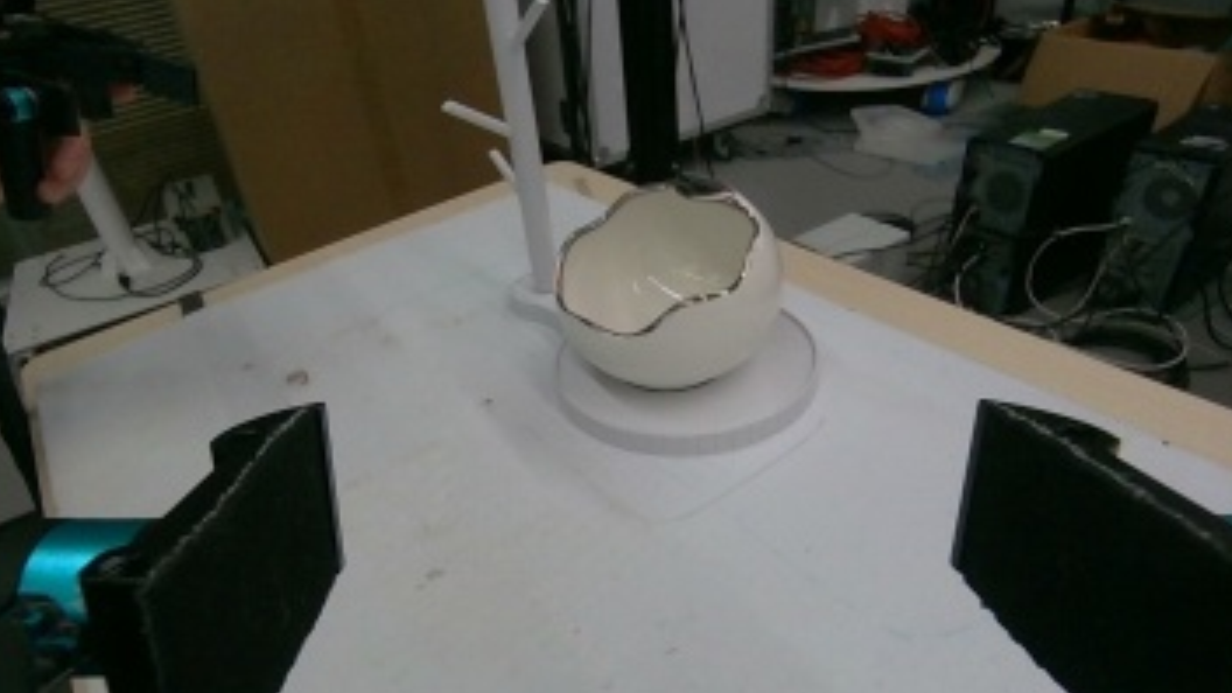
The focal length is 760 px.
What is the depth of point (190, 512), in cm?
7.2
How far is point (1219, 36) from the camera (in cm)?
214.9
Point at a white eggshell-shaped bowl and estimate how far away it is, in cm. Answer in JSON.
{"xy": [673, 264], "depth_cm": 49.0}
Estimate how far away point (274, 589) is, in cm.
8.3
